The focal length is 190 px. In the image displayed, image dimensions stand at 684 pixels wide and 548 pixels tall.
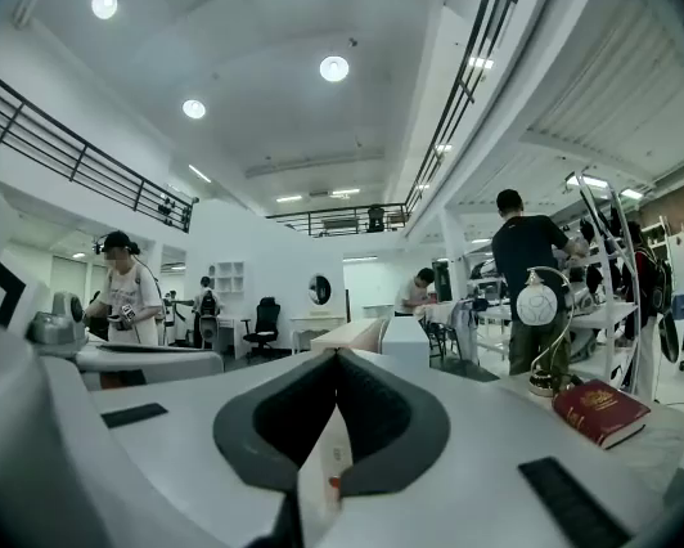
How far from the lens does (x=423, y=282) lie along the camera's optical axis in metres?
2.426

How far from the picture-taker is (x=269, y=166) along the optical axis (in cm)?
624.9

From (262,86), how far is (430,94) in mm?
3859

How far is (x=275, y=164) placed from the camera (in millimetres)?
6206

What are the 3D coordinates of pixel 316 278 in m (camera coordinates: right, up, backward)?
(-0.488, -0.093, -3.768)

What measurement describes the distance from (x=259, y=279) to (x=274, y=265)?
435 millimetres

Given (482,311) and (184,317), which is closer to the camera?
(482,311)

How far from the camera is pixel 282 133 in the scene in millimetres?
4803

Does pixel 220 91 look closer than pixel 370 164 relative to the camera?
Yes

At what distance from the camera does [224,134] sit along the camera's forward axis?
434.0cm

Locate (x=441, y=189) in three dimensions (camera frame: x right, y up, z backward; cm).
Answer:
(155.0, 127.2, -263.6)

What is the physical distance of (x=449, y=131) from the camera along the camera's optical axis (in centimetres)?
255.5

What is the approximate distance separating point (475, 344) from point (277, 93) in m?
6.434

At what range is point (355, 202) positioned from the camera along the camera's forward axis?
28.107 ft

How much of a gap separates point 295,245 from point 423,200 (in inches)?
104.55

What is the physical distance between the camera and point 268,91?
3.327m

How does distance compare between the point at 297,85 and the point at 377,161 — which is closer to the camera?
the point at 297,85
